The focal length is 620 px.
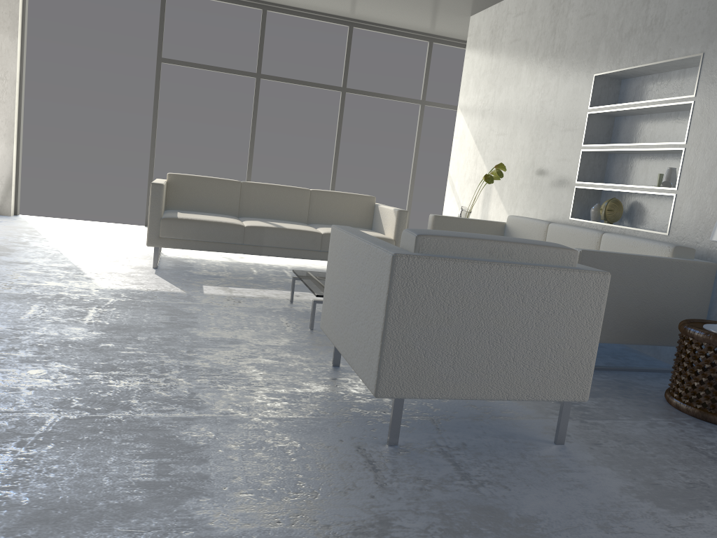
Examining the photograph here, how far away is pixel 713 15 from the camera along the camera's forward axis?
10.8 ft

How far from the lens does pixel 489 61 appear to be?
5713 millimetres

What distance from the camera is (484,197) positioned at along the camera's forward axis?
5.60 meters

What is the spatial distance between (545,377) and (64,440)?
1.43 meters

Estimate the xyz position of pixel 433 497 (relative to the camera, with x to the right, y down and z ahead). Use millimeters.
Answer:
(195, 595, 1620)

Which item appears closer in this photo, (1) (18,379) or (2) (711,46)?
(1) (18,379)

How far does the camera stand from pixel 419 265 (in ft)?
5.93

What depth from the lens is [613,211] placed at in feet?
13.3

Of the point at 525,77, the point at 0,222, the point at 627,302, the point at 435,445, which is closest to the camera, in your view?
the point at 435,445

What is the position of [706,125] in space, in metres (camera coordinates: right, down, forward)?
(1.83, -0.75, 3.27)

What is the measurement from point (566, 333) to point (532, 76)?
353 cm

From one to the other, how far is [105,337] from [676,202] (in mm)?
3006

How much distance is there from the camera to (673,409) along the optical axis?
2602 millimetres

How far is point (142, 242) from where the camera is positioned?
5.47 metres

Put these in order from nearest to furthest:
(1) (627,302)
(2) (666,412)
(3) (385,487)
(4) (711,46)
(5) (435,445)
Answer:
(3) (385,487) → (5) (435,445) → (2) (666,412) → (1) (627,302) → (4) (711,46)

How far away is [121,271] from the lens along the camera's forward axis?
13.4 ft

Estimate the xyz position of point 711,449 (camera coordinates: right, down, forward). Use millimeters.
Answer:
(1252, 639, 2200)

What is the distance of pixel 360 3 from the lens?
6181 millimetres

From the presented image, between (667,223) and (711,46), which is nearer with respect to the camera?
(711,46)

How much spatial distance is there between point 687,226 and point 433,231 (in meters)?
2.07

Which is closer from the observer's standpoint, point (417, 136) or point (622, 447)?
point (622, 447)

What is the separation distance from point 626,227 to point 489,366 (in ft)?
7.52

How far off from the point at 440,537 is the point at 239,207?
3.91m
